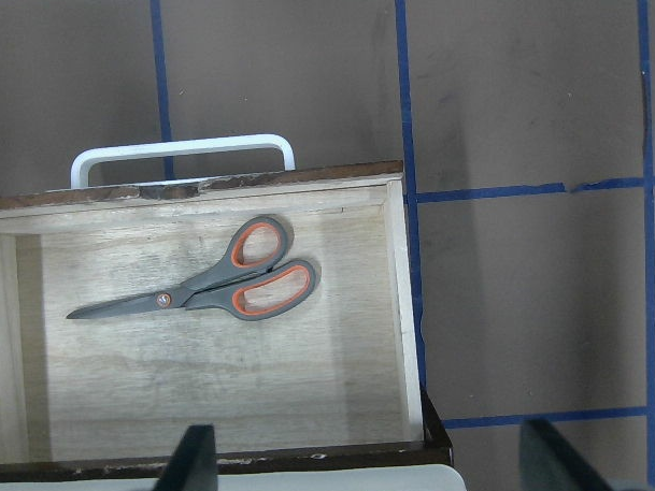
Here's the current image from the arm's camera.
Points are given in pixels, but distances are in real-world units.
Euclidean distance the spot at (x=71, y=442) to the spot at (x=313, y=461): 21.5 cm
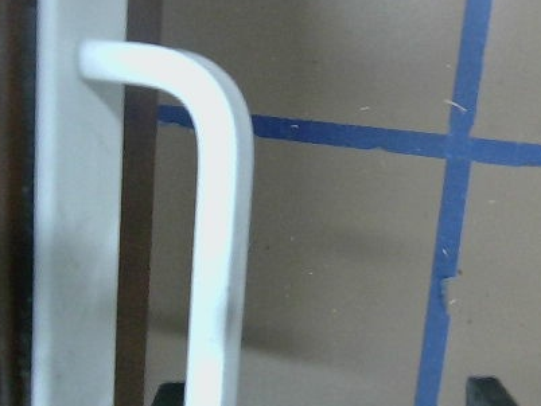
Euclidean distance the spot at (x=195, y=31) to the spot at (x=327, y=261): 11.6 cm
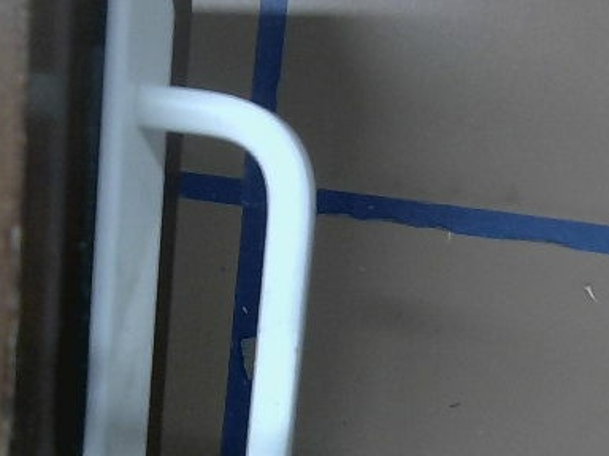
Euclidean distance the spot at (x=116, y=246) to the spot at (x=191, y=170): 15.7 cm
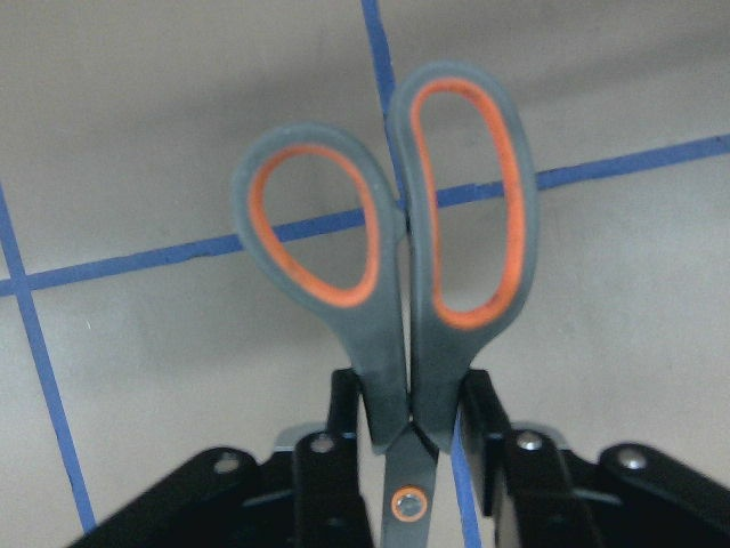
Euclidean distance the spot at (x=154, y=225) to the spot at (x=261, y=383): 10.6 cm
